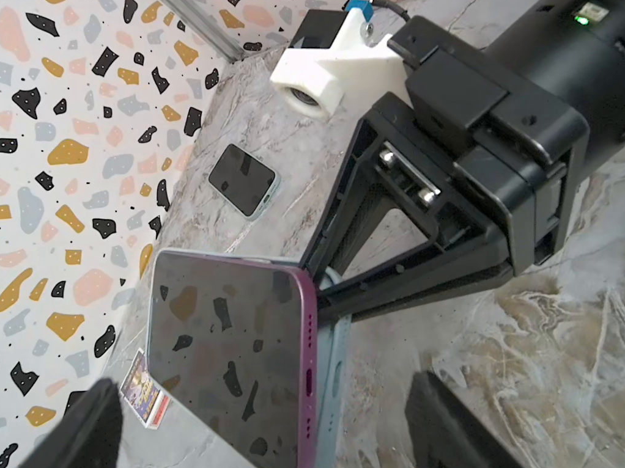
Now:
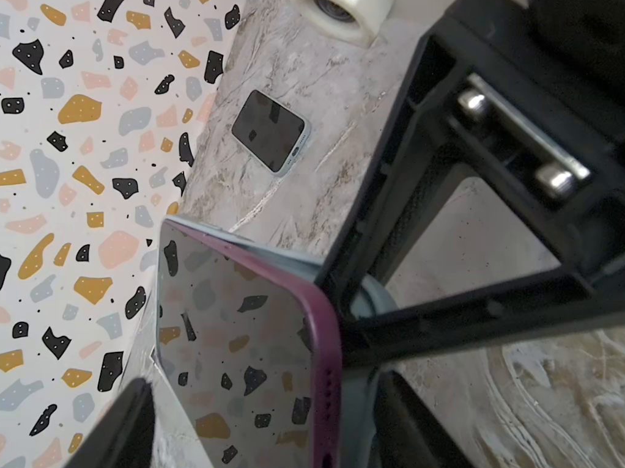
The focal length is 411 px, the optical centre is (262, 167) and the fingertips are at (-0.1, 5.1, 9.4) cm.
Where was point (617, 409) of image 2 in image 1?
[513, 400]
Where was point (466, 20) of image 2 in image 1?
[383, 112]
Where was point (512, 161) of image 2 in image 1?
[408, 190]
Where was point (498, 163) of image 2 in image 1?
[401, 191]
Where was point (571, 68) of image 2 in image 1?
[431, 139]
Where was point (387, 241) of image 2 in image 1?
[340, 246]
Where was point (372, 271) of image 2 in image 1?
[331, 265]
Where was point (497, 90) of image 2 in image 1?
[398, 150]
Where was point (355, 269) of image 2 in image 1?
[320, 264]
